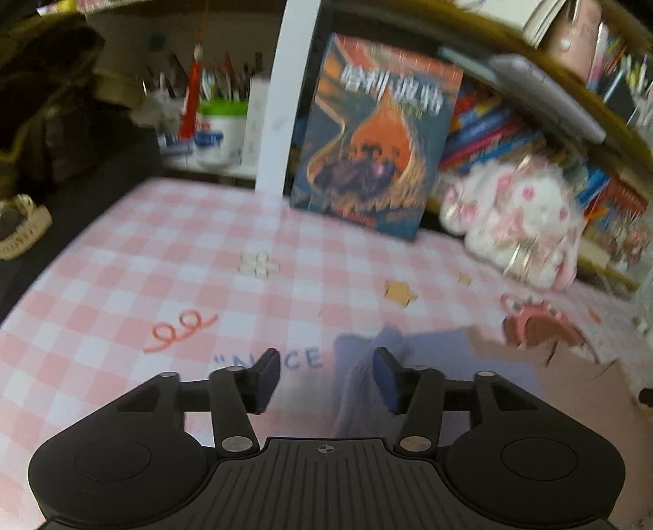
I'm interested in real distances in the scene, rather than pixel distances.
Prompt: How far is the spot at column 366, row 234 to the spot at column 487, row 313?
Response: about 17.2 centimetres

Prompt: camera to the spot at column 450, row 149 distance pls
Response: about 42.8 centimetres

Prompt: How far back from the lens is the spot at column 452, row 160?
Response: about 43.6 centimetres

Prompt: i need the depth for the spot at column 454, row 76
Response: about 27.8 centimetres

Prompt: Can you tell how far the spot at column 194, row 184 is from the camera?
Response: about 38.2 centimetres

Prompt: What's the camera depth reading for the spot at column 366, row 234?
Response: about 37.0 centimetres

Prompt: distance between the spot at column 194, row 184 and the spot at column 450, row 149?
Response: about 39.2 centimetres

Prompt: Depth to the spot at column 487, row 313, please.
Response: about 30.4 centimetres

